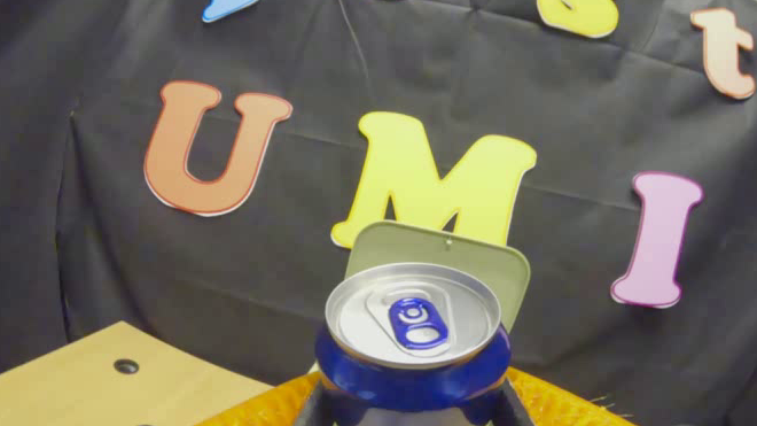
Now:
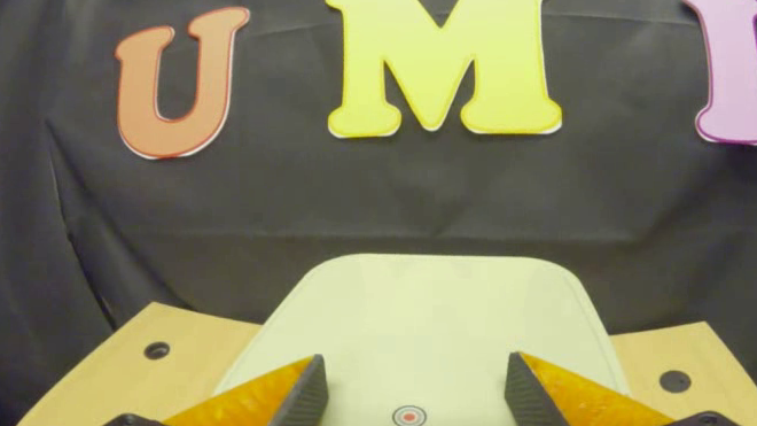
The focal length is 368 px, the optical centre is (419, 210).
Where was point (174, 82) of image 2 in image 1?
[209, 147]
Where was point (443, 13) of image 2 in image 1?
[446, 167]
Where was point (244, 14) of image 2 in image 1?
[287, 109]
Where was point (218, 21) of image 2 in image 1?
[263, 106]
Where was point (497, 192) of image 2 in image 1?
hidden
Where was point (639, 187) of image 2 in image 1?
[555, 326]
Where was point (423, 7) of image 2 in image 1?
[433, 157]
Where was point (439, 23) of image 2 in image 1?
[441, 176]
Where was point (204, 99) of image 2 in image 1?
[232, 174]
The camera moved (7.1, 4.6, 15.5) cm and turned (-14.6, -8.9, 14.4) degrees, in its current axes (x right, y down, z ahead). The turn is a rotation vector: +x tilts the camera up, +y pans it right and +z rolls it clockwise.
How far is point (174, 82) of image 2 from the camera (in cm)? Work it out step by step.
In image 1: (209, 147)
Lens distortion: too large to triangulate
Depth ≈ 50.3 cm
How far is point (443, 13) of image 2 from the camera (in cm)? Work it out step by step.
In image 1: (446, 167)
Lens distortion: too large to triangulate
Depth ≈ 46.1 cm
